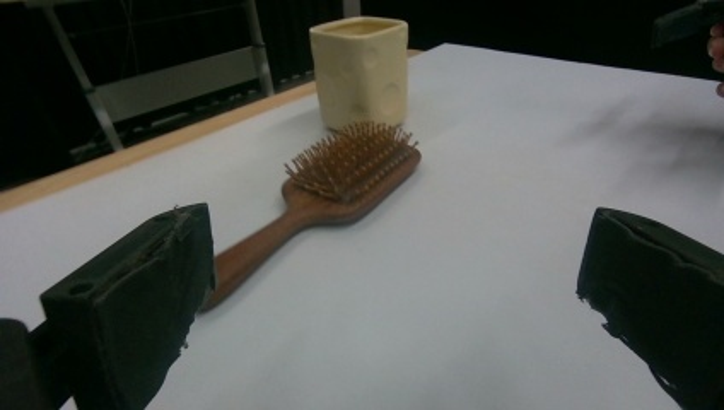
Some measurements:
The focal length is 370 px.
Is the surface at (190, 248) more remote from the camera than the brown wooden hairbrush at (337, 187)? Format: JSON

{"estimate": false}

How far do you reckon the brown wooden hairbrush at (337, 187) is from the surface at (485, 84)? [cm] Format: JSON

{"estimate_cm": 34.5}

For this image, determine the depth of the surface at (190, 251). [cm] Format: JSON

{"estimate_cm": 7.6}

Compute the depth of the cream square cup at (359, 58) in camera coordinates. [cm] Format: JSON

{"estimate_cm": 35.6}

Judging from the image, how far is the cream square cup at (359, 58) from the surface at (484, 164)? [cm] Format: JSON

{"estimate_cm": 15.8}

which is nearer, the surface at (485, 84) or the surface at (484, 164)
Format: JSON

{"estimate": "surface at (484, 164)"}

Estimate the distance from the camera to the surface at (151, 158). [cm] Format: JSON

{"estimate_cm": 41.4}

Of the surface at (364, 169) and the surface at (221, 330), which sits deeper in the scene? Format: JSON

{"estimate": "surface at (364, 169)"}

